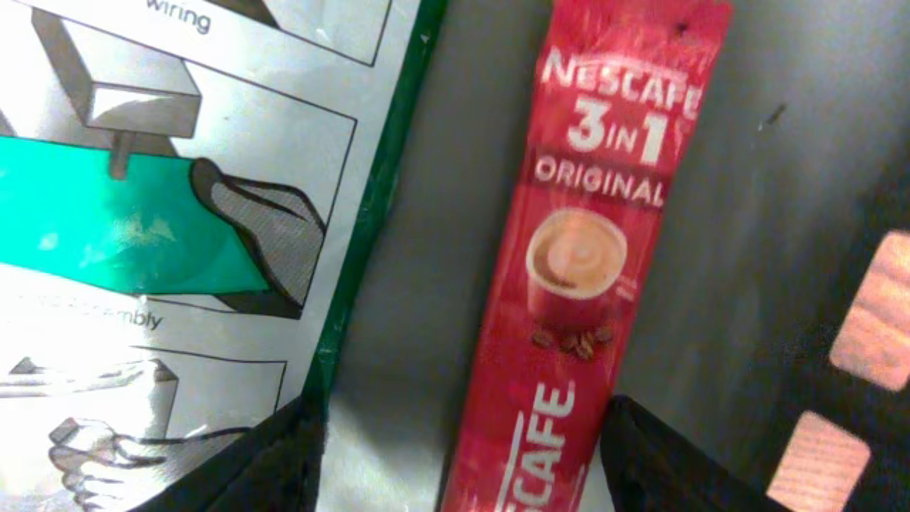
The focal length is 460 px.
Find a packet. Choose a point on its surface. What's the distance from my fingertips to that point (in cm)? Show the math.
Where the fingertips would meet: pixel (453, 420), depth ≈ 9.5 cm
Packet: pixel (630, 49), depth ≈ 7.8 cm
Ahead = object depth − fingertip depth = 7.8 − 9.5 = -1.7 cm
Right of the fingertips ≈ 3.0 cm
Down from the fingertips ≈ -6.9 cm
Total distance = √(ahead² + right² + down²) = √((-1.7)² + 3.0² + (-6.9)²) = 7.7 cm
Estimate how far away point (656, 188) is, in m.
0.082
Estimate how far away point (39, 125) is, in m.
0.070
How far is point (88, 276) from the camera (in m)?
0.074
